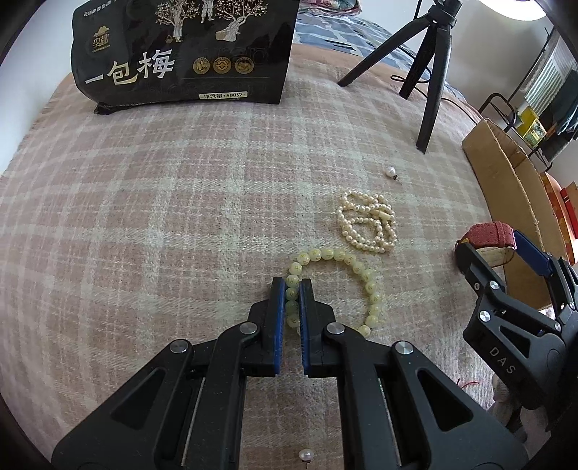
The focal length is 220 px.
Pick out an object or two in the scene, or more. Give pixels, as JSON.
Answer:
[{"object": "pale green bead bracelet", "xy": [361, 274]}]

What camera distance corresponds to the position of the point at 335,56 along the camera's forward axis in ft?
0.947

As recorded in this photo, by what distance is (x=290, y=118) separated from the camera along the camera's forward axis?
0.186 metres

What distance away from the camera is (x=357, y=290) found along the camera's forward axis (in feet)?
0.417

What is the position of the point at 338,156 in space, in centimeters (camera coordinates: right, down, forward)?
(4.0, -5.8, 17.3)

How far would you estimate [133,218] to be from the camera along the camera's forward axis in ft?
0.397

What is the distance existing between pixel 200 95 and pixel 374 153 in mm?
172

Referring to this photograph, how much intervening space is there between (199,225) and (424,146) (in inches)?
9.73

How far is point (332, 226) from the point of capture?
143 mm

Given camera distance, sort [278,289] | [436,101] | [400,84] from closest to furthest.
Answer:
[278,289] < [436,101] < [400,84]

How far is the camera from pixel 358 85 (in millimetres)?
249

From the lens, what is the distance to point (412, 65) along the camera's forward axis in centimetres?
21.3

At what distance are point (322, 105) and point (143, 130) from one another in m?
0.177

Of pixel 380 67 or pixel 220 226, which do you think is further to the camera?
pixel 380 67

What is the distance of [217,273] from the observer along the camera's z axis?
11.8cm

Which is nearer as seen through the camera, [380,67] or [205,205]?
[205,205]

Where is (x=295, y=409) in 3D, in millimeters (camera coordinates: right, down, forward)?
(3, 98, 91)

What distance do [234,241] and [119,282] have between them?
79 mm
